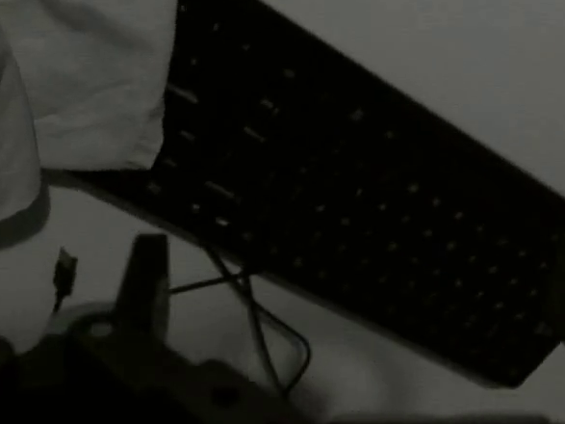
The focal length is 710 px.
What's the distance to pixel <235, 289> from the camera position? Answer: Pixel <235, 289> sits 47.1 cm from the camera.
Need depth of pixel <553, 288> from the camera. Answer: The distance between the lens and pixel <553, 288> is 16.7 cm.
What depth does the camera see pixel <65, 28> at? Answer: In this image, the depth of pixel <65, 28> is roughly 34.2 cm.
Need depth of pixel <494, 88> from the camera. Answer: Measured from the camera, pixel <494, 88> is 41.8 cm away.
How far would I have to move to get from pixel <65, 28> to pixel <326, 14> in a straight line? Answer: In the real scene, pixel <65, 28> and pixel <326, 14> are separated by 13.7 cm, point to point.
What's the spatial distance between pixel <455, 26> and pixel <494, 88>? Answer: The distance separating pixel <455, 26> and pixel <494, 88> is roughly 4.7 cm.
